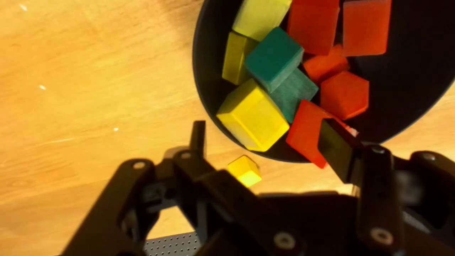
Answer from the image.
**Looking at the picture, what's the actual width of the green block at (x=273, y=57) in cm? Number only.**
3.8

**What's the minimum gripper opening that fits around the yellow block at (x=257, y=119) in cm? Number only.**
5.2

